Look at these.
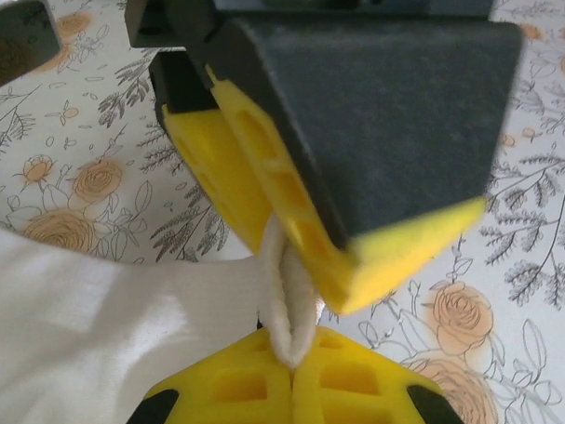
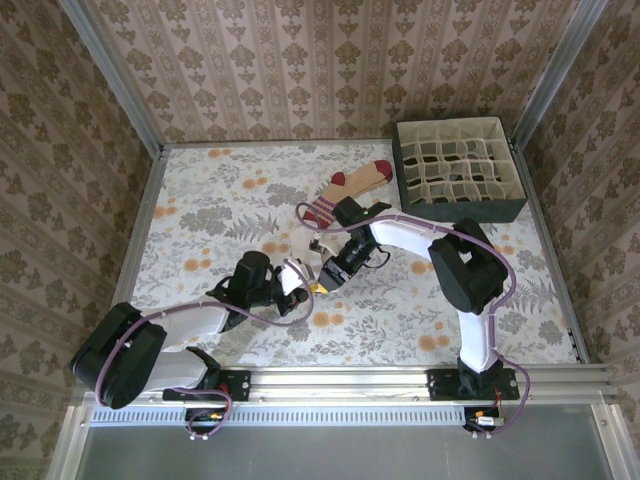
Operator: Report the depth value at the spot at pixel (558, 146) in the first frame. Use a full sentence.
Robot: The depth of the spot at pixel (558, 146) in the first frame is 0.214m.
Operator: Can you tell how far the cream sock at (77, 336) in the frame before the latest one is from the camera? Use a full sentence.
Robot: The cream sock at (77, 336) in the frame before the latest one lies at roughly 0.157m from the camera.
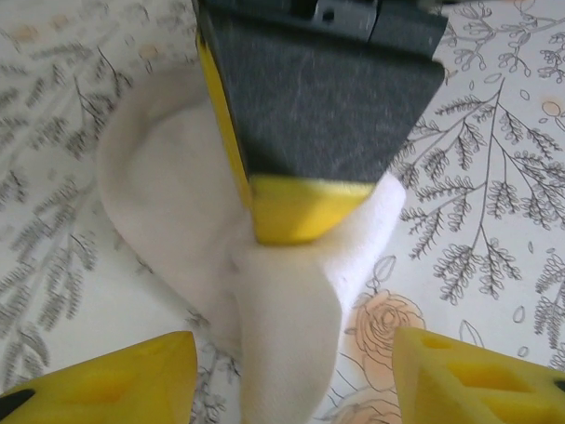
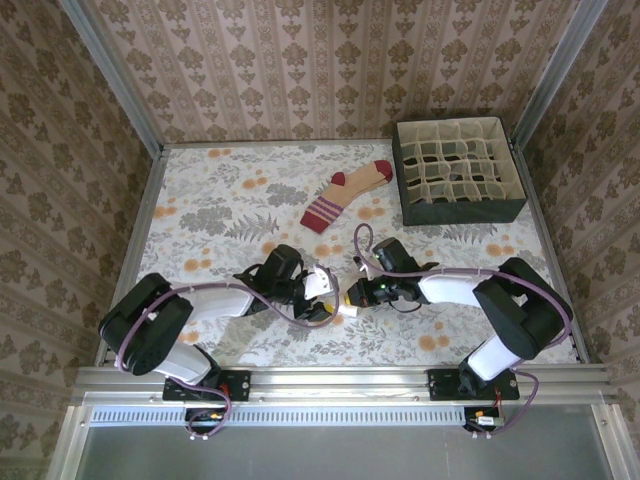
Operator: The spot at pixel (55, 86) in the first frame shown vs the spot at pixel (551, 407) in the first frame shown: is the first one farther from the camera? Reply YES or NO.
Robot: YES.
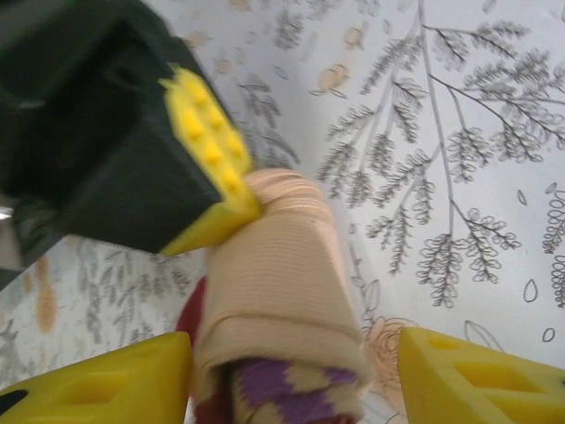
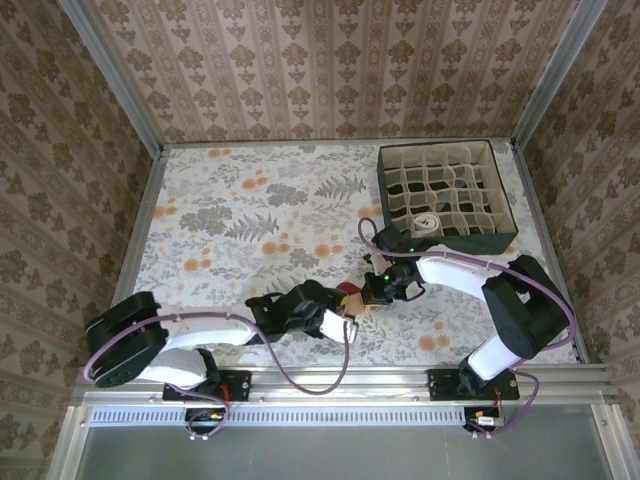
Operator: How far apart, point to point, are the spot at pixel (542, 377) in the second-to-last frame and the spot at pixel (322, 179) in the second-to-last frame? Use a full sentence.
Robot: The distance of the spot at pixel (542, 377) in the second-to-last frame from the spot at pixel (322, 179) in the second-to-last frame is about 0.110m.
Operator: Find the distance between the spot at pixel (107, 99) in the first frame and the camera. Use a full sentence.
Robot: As far as I can tell, the spot at pixel (107, 99) in the first frame is 0.243m from the camera.
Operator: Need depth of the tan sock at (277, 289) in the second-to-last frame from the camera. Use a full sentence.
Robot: The z-distance from the camera to the tan sock at (277, 289) in the second-to-last frame is 0.104m.
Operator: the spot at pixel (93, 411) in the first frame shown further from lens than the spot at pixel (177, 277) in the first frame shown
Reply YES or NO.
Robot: NO.
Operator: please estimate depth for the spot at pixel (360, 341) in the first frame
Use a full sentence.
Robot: The range from the camera to the spot at pixel (360, 341) in the first frame is 0.154m.
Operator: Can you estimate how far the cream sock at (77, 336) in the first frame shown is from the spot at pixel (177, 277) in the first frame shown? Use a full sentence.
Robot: The distance separating the spot at pixel (177, 277) in the first frame shown and the cream sock at (77, 336) in the first frame shown is roughly 0.049m.
